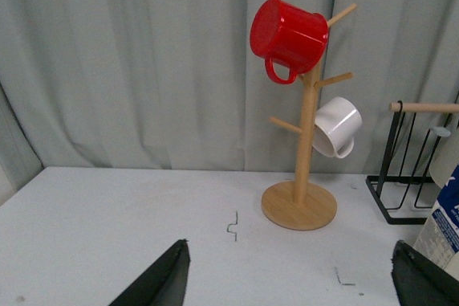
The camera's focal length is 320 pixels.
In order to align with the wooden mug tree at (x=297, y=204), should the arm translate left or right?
Right.
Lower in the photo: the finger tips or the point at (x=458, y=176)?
The finger tips.
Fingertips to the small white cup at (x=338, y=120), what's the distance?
394 mm.
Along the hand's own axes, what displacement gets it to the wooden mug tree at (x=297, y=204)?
60 mm right, 233 mm down, 351 mm forward.
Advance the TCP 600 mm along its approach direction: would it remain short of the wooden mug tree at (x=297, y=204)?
No.
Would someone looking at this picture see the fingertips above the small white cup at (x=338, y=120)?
No.
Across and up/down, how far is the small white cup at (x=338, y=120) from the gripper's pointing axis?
113 mm right, 94 mm down.
